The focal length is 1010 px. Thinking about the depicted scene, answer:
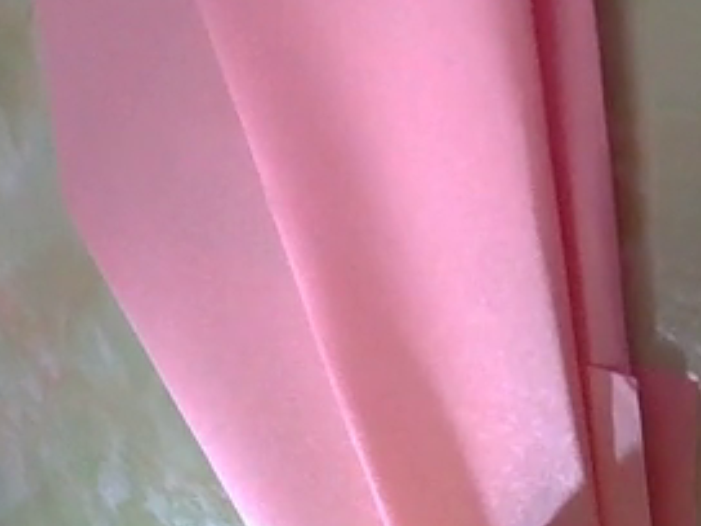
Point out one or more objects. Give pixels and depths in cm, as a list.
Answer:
- layered folds (341,112): 9.4 cm

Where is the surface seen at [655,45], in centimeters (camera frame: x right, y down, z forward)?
(2.2, -1.5, 6.8)

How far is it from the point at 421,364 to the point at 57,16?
78 mm

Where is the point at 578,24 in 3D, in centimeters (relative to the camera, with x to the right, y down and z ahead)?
(1.7, -1.8, 7.2)

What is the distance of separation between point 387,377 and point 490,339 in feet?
0.06

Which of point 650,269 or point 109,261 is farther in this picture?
point 109,261

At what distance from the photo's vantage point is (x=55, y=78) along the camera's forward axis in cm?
14.6

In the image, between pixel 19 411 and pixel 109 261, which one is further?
pixel 19 411

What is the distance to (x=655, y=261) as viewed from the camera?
0.240 ft

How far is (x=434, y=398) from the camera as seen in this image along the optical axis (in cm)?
9.4

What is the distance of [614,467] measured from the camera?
8.0 cm

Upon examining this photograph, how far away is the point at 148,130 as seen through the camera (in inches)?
5.04

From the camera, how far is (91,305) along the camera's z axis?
156 millimetres

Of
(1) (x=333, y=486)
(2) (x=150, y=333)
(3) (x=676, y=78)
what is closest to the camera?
(3) (x=676, y=78)

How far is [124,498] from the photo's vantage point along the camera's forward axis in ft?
0.54

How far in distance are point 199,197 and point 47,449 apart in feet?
0.28

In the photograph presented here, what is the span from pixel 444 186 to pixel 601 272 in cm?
1.6

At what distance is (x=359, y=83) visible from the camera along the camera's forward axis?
0.298 feet
